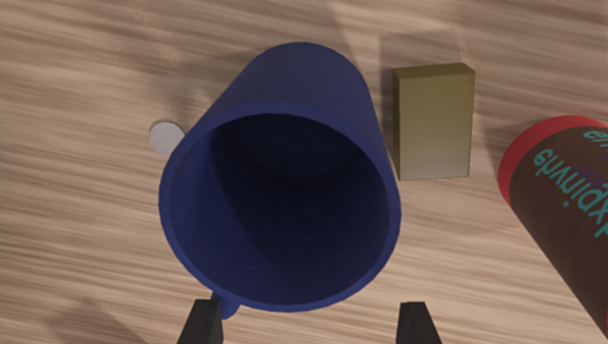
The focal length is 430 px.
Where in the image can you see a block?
[432,121]

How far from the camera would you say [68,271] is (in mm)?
253

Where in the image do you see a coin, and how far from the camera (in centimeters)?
(166, 137), 21.1 centimeters

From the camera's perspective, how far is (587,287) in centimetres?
13.7

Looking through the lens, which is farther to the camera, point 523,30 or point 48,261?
point 48,261

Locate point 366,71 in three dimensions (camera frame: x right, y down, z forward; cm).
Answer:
(2.8, -4.5, 19.3)

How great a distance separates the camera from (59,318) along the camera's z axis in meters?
0.27

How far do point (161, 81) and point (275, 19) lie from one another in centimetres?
6.1

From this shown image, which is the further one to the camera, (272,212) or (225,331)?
(225,331)

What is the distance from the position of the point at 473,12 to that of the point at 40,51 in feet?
0.64

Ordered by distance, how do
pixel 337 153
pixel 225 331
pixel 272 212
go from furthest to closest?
pixel 225 331, pixel 337 153, pixel 272 212

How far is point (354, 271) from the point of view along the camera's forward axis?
132 mm

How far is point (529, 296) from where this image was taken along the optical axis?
0.789 ft

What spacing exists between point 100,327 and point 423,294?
0.20 metres

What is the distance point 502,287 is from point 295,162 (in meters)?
0.14

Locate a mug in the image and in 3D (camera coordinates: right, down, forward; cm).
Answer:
(284, 186), at (-0.9, 0.7, 20.2)

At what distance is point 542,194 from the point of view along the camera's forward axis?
16.8 centimetres

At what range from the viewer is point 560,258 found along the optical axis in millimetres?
154

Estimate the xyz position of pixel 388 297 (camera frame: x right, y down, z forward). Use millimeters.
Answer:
(48, 71, 247)

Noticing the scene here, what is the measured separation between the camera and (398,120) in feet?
0.60
